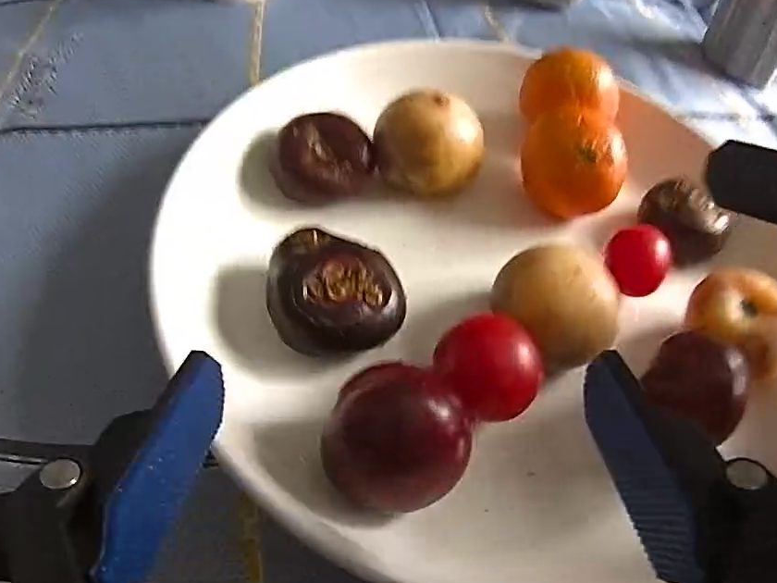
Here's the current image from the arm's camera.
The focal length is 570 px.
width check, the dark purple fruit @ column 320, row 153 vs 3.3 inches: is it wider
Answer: no
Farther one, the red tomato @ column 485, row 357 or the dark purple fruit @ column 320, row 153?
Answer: the dark purple fruit
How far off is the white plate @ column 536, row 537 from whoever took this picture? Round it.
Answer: approximately 14 centimetres
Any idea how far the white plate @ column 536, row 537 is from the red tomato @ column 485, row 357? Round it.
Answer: approximately 6 centimetres
